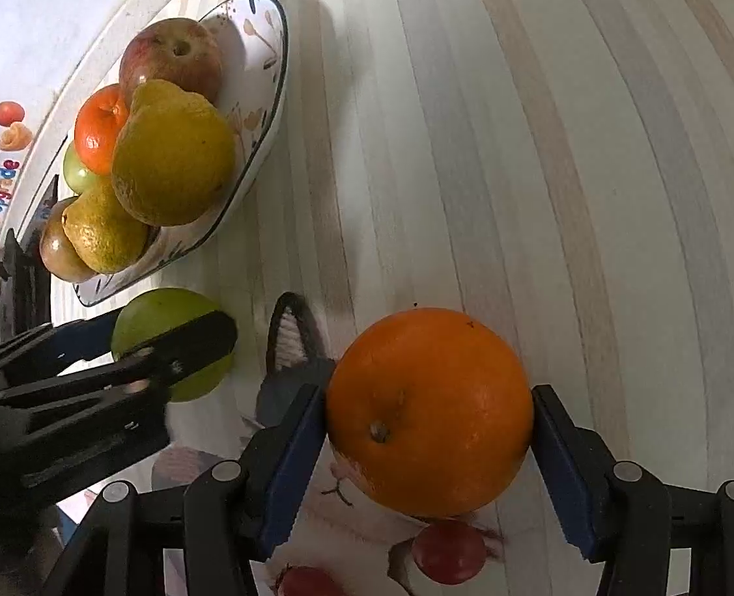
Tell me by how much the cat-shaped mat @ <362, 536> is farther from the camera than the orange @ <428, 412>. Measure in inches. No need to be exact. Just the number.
3
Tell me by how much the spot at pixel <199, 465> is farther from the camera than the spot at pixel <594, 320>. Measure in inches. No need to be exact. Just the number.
4
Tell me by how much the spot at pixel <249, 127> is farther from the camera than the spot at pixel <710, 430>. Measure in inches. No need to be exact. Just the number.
4
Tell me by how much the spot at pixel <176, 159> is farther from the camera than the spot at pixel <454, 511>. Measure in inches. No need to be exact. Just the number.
2
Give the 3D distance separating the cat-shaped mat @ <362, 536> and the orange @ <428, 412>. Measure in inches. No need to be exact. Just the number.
4
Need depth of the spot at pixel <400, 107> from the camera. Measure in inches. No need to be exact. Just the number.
6
